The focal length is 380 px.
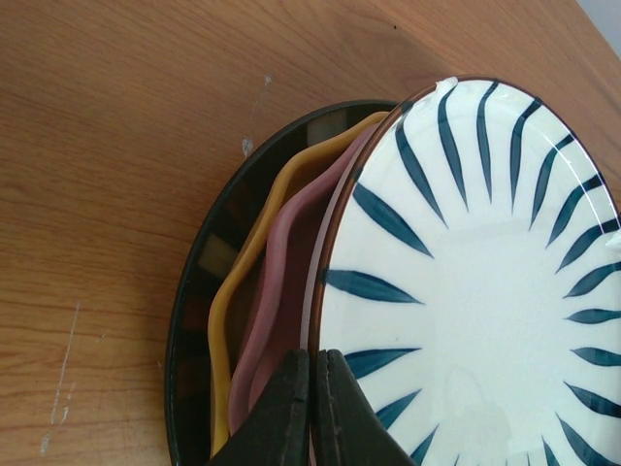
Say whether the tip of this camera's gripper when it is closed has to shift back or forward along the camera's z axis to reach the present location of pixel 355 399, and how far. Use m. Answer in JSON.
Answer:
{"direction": "back", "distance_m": 0.029}

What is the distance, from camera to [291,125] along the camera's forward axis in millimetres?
142

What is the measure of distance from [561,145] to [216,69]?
16.2 centimetres

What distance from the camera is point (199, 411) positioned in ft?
0.40

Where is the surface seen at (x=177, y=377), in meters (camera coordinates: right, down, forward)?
(-0.040, 0.044, 0.117)

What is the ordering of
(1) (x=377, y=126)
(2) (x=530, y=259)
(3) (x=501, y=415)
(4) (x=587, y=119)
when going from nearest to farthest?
(1) (x=377, y=126) < (3) (x=501, y=415) < (2) (x=530, y=259) < (4) (x=587, y=119)

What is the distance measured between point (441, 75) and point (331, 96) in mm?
100

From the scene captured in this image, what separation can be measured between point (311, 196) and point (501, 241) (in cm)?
9.2

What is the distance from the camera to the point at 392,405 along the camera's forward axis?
0.393 ft

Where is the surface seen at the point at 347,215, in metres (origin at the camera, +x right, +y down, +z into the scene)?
(0.012, -0.006, 0.115)

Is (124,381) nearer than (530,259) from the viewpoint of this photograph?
Yes

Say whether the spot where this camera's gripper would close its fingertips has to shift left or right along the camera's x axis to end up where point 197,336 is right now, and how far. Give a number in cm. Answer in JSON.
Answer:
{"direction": "left", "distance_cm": 3.6}

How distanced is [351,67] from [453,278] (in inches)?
4.92

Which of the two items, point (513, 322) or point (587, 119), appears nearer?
point (513, 322)

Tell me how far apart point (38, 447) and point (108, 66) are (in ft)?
0.42

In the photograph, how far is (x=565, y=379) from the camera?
0.17 meters

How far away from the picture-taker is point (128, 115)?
13.7 centimetres

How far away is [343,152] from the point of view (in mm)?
140

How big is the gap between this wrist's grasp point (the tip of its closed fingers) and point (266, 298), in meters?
0.03

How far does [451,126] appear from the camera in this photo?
143mm

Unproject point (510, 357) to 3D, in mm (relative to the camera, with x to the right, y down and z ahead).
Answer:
(85, 51, 156)

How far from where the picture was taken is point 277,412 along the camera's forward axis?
0.206 ft

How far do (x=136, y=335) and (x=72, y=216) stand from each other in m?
0.05

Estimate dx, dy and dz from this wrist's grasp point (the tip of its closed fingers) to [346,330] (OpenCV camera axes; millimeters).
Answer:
(10, -6, 17)

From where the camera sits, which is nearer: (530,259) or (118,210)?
(118,210)

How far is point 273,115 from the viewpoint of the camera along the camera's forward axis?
17.2 centimetres

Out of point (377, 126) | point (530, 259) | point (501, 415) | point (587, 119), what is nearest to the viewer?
point (377, 126)
